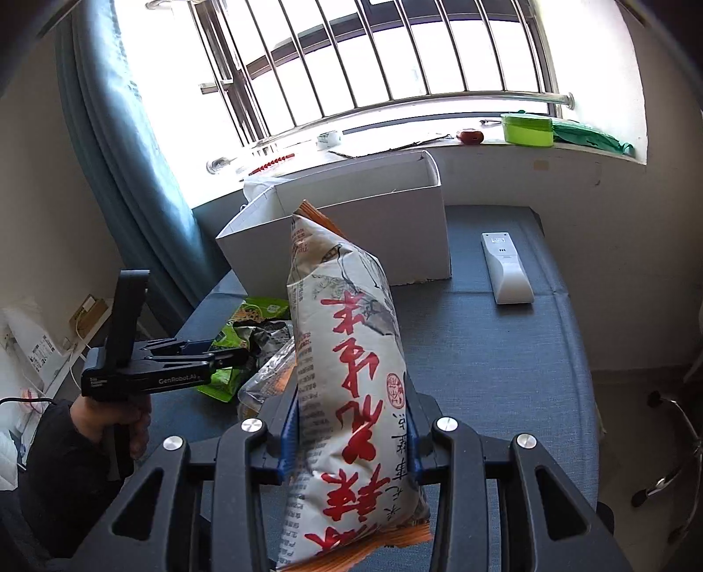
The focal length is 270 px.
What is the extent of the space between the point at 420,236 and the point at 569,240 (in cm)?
40.3

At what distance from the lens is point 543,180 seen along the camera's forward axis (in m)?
0.358

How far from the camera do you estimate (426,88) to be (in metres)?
0.627

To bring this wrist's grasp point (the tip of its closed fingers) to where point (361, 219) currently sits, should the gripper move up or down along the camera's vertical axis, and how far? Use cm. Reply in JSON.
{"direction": "up", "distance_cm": 12.8}

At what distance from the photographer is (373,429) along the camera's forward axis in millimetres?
82

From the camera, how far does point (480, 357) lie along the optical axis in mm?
225

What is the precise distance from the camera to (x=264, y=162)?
0.952 metres

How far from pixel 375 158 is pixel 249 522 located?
0.507 m

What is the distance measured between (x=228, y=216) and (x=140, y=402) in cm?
61.2

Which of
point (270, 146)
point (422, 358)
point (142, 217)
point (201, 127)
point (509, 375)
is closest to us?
point (509, 375)

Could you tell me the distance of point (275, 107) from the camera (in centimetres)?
83.7

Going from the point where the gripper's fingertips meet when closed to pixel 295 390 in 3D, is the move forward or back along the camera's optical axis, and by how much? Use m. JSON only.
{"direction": "back", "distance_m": 0.027}

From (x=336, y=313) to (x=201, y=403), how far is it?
261 millimetres

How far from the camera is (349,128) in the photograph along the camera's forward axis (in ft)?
2.872

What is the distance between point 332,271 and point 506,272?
8.74 inches

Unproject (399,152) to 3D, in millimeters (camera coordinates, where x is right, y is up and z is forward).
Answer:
(95, 276, 427)

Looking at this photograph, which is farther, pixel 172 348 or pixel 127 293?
pixel 172 348

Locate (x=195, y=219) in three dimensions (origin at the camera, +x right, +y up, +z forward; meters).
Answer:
(-0.458, 0.260, 0.701)

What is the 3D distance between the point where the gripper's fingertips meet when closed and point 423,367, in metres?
0.131

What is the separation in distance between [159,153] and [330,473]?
841 mm

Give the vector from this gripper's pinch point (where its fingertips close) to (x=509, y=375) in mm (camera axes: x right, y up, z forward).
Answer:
(142, -25, 73)

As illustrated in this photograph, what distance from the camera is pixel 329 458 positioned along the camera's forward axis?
77 mm

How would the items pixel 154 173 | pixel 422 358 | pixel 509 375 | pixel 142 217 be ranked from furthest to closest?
pixel 142 217 → pixel 154 173 → pixel 422 358 → pixel 509 375

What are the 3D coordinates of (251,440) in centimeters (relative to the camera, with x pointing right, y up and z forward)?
(-2.9, -4.1, 7.1)

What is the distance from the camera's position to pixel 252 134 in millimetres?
991

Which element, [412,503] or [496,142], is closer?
[412,503]

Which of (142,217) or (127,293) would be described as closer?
(127,293)
